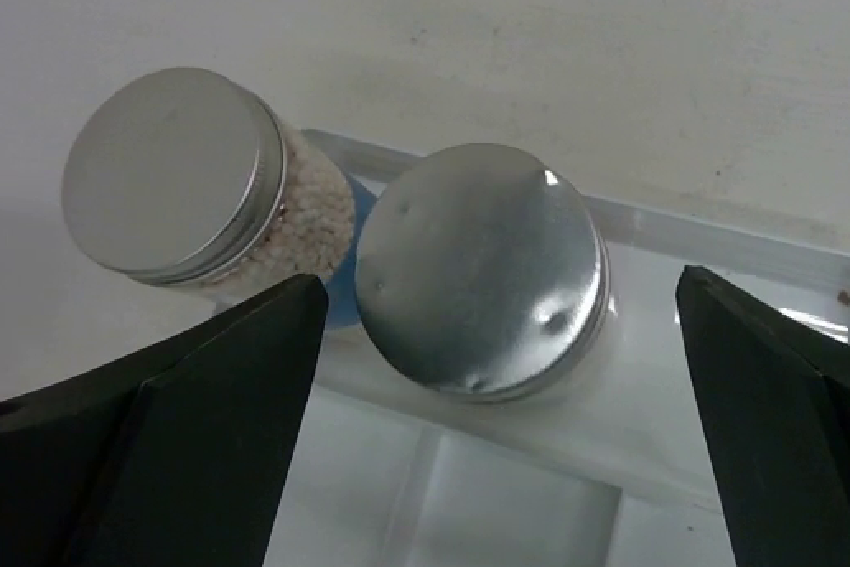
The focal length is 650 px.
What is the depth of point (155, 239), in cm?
16.1
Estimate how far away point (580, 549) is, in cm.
25.5
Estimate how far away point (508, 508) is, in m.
0.264
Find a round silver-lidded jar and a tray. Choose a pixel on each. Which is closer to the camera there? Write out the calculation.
Round silver-lidded jar: pixel (483, 277), depth: about 14.3 cm
Tray: pixel (626, 434), depth: about 26.7 cm
Compare the depths: 14.3 < 26.7
Answer: round silver-lidded jar
